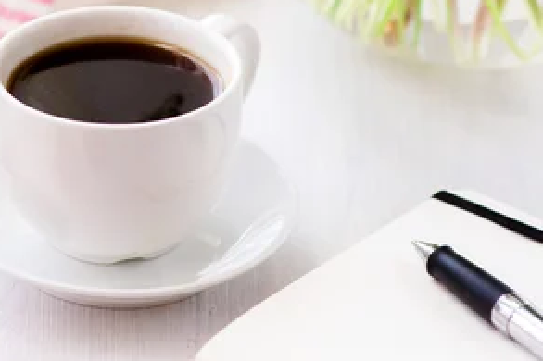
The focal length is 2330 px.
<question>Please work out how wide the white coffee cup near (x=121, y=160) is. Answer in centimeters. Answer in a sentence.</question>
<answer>A gripper closing on the white coffee cup near (x=121, y=160) needs an opening of about 9.7 cm.</answer>
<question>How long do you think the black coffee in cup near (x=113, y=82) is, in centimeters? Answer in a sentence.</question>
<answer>In real life, the black coffee in cup near (x=113, y=82) is about 8.1 cm long.</answer>
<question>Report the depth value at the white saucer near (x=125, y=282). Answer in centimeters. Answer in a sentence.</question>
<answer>In this image, the depth of the white saucer near (x=125, y=282) is roughly 86.7 cm.</answer>
